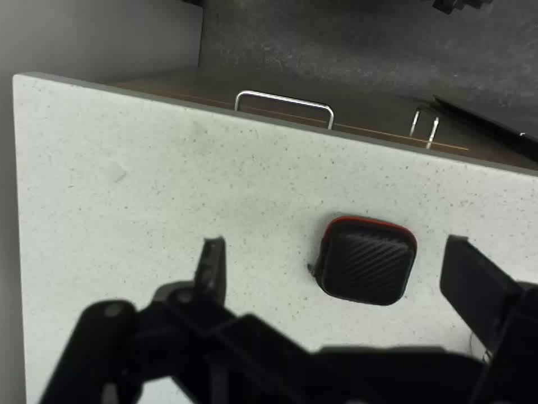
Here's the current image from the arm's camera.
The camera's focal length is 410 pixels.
Prompt: How broad is the black case at column 366, row 264?
a: 76 millimetres
b: 37 millimetres
c: 9 millimetres
d: 18 millimetres
Response: a

Prompt: Camera-to-black case at column 366, row 264 range?
a: 336 millimetres
b: 642 millimetres
Response: a

